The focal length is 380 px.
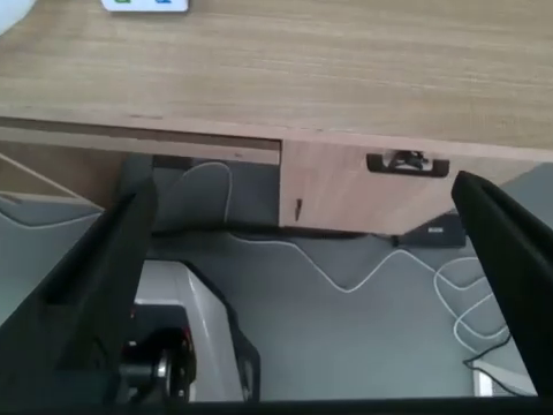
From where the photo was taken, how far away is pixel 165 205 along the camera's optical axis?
43.93 inches

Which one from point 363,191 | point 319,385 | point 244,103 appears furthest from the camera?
point 319,385

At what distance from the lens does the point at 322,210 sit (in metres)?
0.87

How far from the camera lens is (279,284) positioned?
1.08 meters

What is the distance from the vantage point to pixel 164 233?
1097 mm

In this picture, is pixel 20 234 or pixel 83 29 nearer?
pixel 83 29

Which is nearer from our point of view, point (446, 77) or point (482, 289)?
point (446, 77)

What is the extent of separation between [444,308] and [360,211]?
1.569 feet

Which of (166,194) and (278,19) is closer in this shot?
(278,19)

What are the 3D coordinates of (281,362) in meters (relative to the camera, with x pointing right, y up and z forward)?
(0.016, -0.423, 1.032)

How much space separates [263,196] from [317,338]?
1.413 ft

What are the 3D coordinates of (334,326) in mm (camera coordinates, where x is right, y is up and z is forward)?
(165, -334, 1061)

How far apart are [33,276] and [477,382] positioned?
127.0 centimetres

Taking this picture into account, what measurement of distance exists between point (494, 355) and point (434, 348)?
16.8 cm

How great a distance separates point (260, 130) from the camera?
0.41m

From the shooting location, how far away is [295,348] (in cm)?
104.2

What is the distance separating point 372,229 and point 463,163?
543mm

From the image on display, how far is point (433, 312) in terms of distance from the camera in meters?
1.08

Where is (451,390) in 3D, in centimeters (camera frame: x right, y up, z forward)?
(48.3, -50.5, 104.1)

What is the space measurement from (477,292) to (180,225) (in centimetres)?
88.9

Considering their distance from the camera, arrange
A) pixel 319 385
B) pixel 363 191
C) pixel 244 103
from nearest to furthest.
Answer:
pixel 244 103, pixel 363 191, pixel 319 385

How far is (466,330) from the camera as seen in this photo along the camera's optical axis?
107.7 centimetres

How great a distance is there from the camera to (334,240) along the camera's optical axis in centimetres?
112.5
